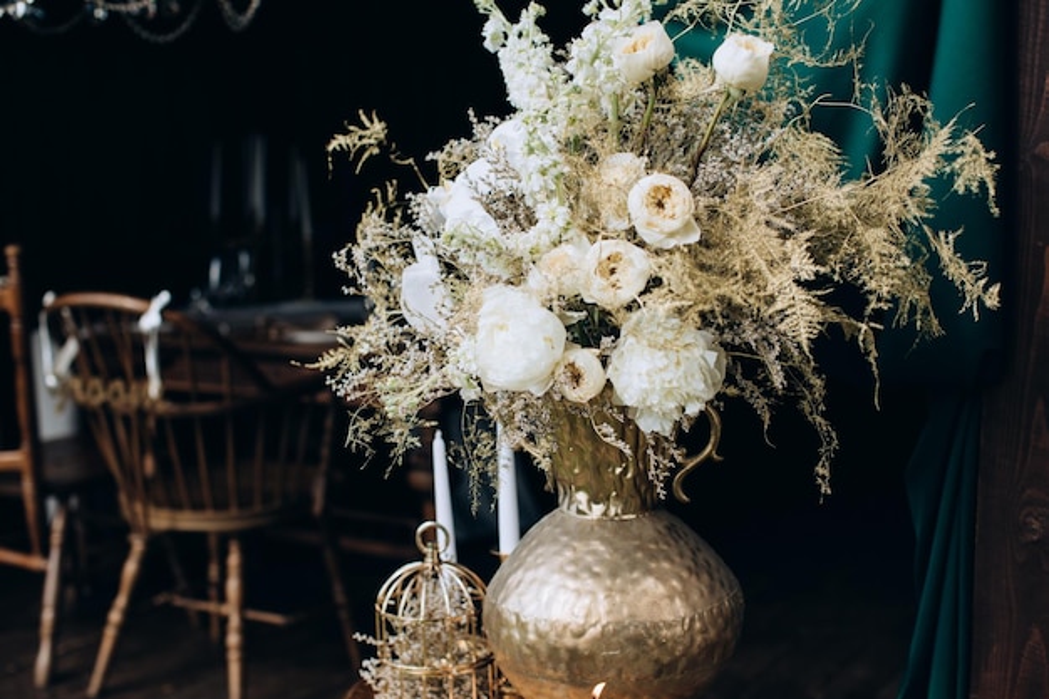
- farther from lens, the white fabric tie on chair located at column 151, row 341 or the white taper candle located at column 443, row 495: The white fabric tie on chair.
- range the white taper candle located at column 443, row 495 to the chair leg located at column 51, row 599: 1.61 m.
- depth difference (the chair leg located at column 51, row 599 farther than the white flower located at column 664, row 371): 1.61 m.
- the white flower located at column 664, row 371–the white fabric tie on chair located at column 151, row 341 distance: 1.78 m.
